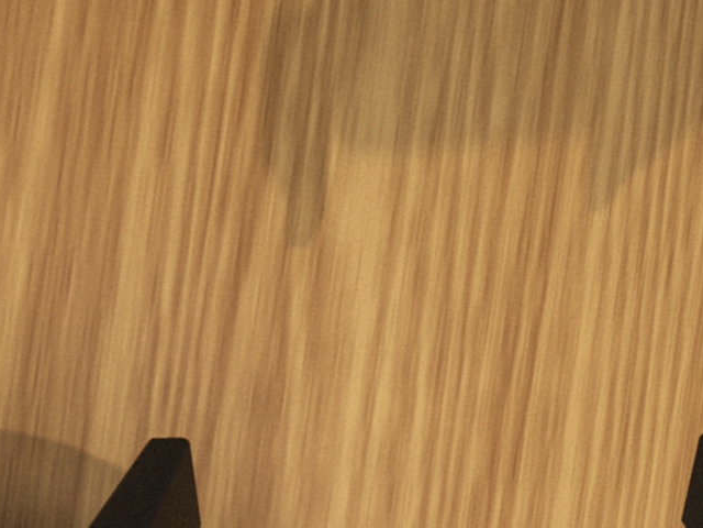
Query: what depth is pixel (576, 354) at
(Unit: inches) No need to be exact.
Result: 6 inches
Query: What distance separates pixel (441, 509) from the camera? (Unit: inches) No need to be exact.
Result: 6 inches
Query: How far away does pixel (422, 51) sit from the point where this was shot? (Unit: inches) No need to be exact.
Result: 6 inches
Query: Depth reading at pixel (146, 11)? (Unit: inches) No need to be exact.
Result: 6 inches
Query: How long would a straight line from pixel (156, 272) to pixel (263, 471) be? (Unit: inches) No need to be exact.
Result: 2 inches
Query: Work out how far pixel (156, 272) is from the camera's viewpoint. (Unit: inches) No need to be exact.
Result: 6 inches
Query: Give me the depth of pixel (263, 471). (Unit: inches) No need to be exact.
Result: 6 inches
